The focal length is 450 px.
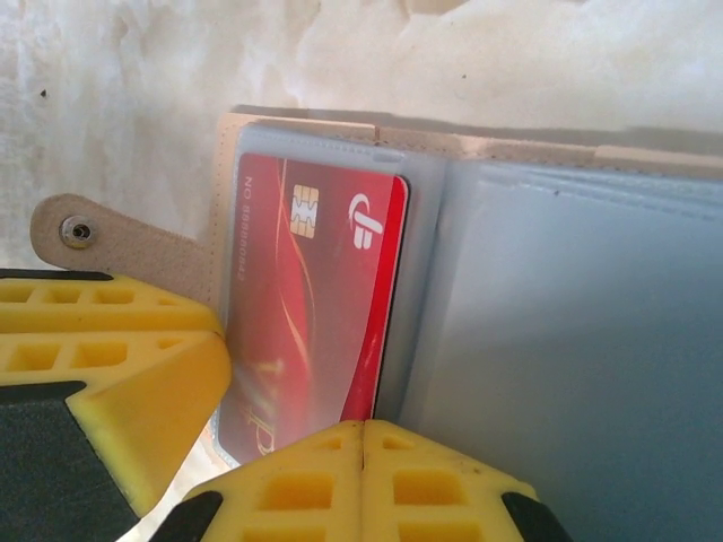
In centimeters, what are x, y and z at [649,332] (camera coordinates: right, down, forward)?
(4.0, 0.8, 6.1)

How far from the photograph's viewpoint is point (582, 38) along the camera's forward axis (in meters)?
0.07

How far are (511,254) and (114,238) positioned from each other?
0.372ft

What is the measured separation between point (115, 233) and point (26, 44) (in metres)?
0.19

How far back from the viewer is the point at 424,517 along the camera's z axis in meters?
0.06

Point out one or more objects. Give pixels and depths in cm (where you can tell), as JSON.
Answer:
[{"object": "red credit card", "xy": [305, 305], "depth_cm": 10.0}, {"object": "worktop", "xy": [136, 90], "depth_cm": 16.5}, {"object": "open tan card holder", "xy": [305, 127]}]

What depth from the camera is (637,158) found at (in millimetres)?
68

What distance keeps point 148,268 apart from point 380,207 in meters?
0.09

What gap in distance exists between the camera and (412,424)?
0.290 feet

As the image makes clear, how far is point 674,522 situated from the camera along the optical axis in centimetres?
6.2

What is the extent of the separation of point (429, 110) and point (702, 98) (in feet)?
0.15

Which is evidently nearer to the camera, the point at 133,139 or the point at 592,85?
the point at 592,85

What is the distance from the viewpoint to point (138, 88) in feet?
0.54

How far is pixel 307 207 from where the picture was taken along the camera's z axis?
0.325 feet

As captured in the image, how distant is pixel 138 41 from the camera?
6.36 inches

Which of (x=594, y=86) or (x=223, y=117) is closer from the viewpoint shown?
(x=594, y=86)

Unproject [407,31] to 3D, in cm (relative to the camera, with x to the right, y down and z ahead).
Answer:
(0.9, -5.1, 9.1)

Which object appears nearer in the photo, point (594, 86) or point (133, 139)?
point (594, 86)
